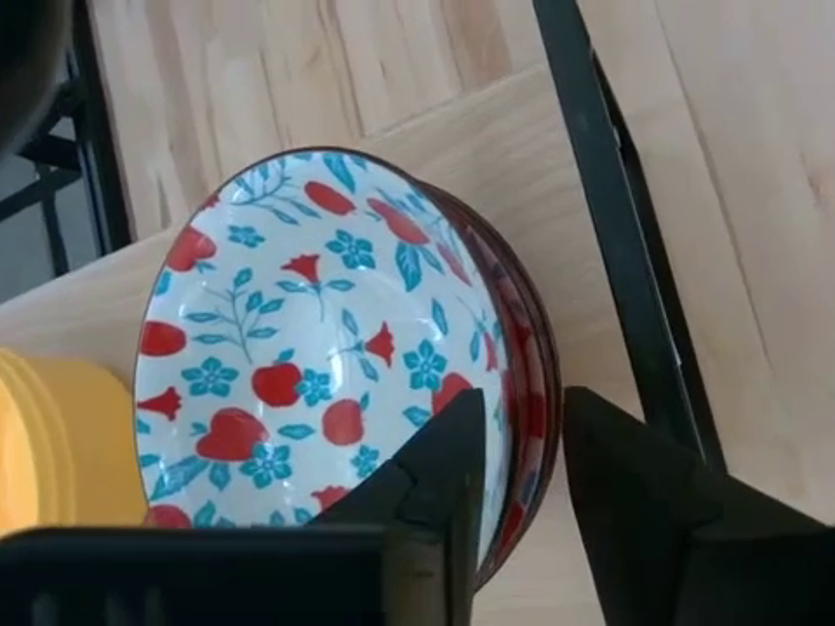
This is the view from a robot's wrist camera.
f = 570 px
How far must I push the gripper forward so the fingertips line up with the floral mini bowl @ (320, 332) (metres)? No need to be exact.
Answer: 0.04 m or so.
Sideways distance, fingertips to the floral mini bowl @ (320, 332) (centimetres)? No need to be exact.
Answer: Looks like 5 cm to the left.
